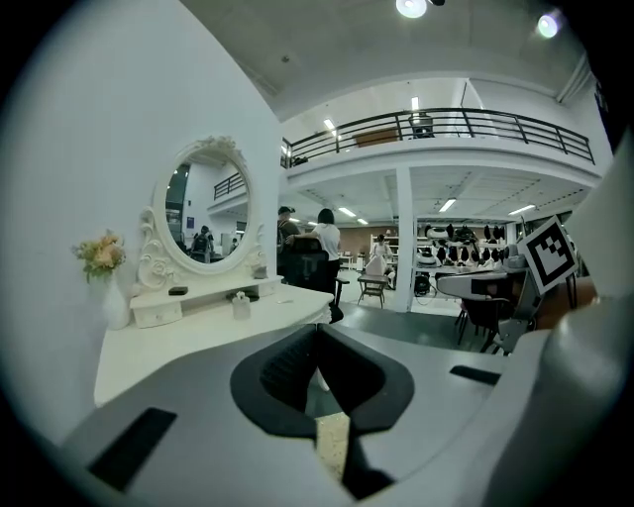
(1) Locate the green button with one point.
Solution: no green button in this image
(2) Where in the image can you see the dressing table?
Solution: column 197, row 333
